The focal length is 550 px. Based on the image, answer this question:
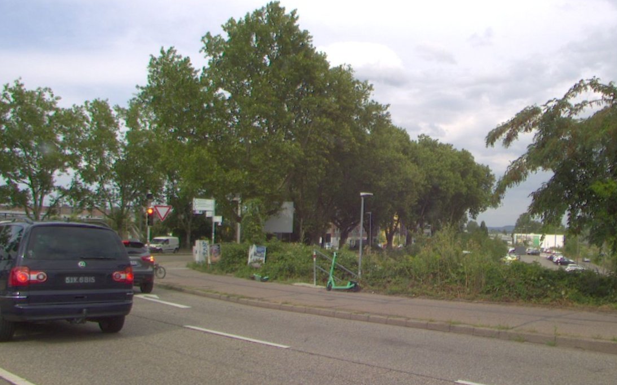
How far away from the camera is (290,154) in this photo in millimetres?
44316

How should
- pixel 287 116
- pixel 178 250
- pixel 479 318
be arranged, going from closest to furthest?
1. pixel 479 318
2. pixel 287 116
3. pixel 178 250

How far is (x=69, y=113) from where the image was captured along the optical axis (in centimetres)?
6087

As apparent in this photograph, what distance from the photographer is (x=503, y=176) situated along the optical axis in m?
12.3

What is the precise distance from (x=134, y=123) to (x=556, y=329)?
6551 cm

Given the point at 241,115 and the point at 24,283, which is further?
the point at 241,115

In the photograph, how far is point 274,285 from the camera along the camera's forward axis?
1871 cm

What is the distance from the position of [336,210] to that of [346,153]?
46.8 feet

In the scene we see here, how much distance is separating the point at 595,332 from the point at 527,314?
2247mm

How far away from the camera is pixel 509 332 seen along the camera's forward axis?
885 centimetres

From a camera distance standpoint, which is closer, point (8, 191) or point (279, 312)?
point (279, 312)

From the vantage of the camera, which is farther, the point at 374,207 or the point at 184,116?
the point at 374,207

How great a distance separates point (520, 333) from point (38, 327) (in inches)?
316

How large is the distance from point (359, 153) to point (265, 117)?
366 inches

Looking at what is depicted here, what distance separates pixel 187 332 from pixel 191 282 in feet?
36.7

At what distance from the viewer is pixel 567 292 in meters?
12.2

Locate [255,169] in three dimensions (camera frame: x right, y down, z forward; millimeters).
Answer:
(-4238, -1787, 47226)

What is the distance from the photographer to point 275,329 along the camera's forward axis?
32.3 ft

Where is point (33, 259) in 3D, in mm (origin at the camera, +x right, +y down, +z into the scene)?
(-3721, 896, 8203)

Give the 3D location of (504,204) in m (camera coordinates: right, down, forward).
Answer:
(4.58, 0.27, 12.52)

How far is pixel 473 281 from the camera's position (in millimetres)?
14095

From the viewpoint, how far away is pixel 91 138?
5891cm

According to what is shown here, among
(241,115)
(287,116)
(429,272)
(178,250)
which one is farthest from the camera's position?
(178,250)
